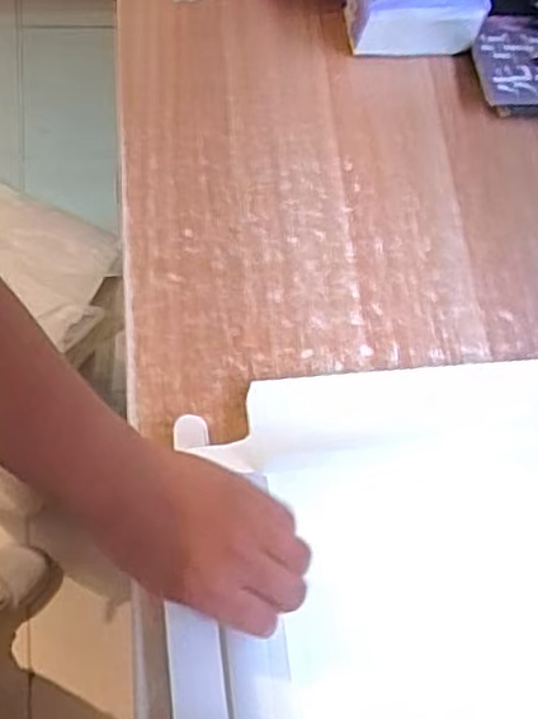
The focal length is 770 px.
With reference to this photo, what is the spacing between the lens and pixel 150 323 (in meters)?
0.522

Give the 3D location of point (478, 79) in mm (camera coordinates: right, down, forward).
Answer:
(167, -223, 616)

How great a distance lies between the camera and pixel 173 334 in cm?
52.1

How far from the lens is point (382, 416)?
0.489 meters

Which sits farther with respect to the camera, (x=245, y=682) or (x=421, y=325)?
(x=421, y=325)

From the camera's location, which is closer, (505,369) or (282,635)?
(282,635)

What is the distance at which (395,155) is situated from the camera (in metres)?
0.589

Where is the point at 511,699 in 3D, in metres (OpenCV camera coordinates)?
(0.142, 0.199, 0.482)

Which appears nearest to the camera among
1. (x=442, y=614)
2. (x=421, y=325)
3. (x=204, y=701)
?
(x=204, y=701)

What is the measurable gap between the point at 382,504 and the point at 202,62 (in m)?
0.363

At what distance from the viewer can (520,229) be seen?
58.8cm

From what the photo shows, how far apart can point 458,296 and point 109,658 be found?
892 mm

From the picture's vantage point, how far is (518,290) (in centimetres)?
57.1

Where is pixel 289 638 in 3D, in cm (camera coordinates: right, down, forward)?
(1.1, 15.8, 45.6)

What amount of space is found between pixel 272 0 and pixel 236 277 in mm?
245

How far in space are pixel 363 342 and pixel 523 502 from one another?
0.142 m

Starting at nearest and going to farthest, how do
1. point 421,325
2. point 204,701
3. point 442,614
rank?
point 204,701 → point 442,614 → point 421,325

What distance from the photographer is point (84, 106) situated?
1434mm

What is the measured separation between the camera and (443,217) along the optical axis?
1.902 ft

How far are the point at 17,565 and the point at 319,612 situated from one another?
0.840 metres

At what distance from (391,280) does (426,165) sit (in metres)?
0.102

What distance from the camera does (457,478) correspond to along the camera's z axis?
1.607 ft

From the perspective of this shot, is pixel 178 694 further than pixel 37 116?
No
